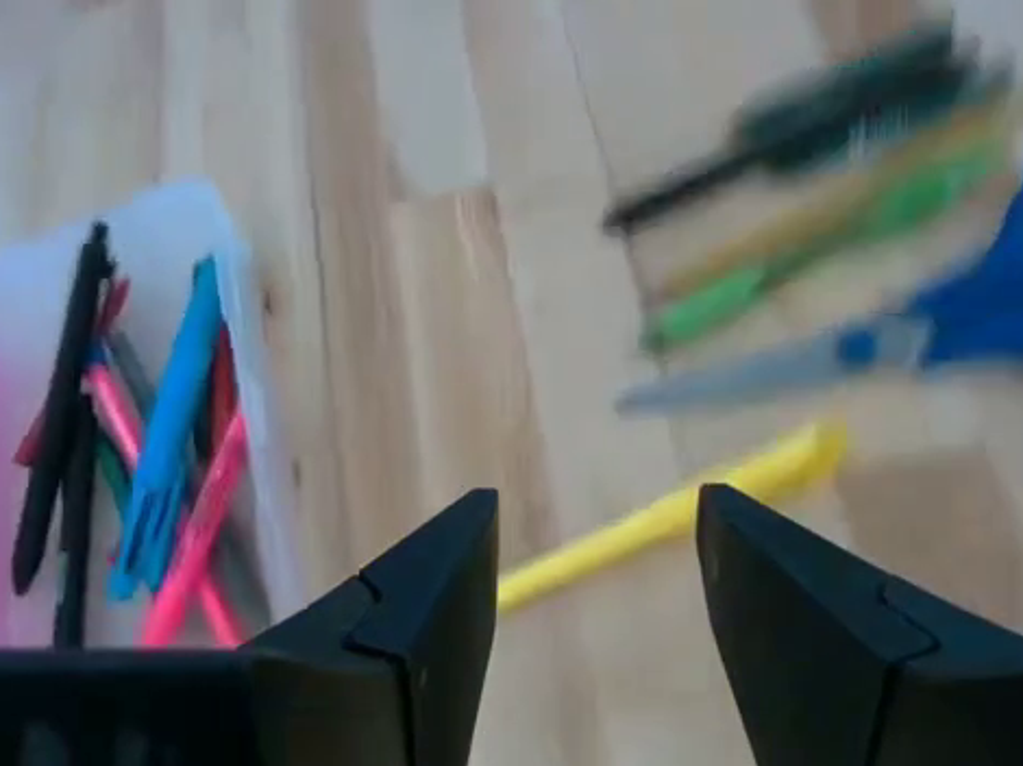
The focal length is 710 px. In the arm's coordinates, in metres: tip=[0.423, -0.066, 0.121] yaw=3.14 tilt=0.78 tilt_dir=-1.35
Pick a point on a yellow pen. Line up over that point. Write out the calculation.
Yellow pen: pixel (675, 516)
Spot straight below the gripper: (659, 612)
Error right in the picture ≈ 0.007 m
Error up in the picture ≈ 0.028 m
Picture right, in the arm's axes = (cos(yaw), sin(yaw)) = (cos(3.14), sin(3.14)) = (-1.000, 0.002)
Picture up, in the arm's axes = (-sin(yaw), cos(yaw)) = (-0.002, -1.000)
Move = error right × picture right + error up × picture up = 0.007 × (-1.000, 0.002) + 0.028 × (-0.002, -1.000) = (-0.007, -0.028) m
New position = tip + move = (0.423, -0.066) + (-0.007, -0.028) = (0.416, -0.094) m
Distance to move = √((-0.007)² + (-0.028)²) = 0.029 m
Already lined up (within 0.02 m)? 0.029 ≥ 0.02, so no
